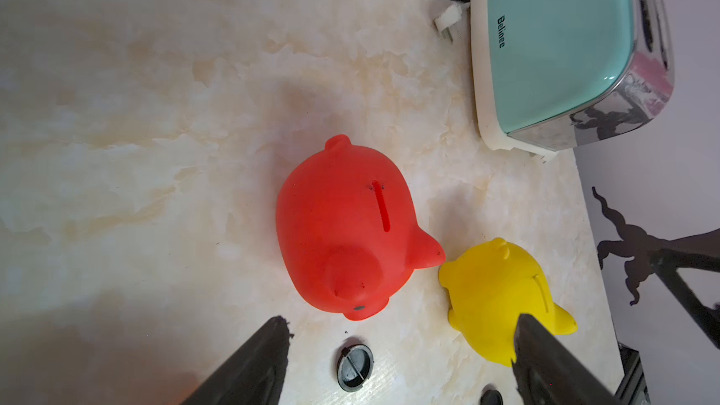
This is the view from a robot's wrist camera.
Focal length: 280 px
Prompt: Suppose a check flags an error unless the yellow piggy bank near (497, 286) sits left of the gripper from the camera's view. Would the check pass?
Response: no

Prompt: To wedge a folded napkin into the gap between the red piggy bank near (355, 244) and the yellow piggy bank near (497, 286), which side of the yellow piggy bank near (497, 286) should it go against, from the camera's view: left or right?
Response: left

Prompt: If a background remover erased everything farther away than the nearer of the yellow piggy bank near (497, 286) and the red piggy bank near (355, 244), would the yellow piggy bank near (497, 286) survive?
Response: no

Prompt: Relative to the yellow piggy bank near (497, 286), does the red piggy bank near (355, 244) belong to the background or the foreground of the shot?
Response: the foreground

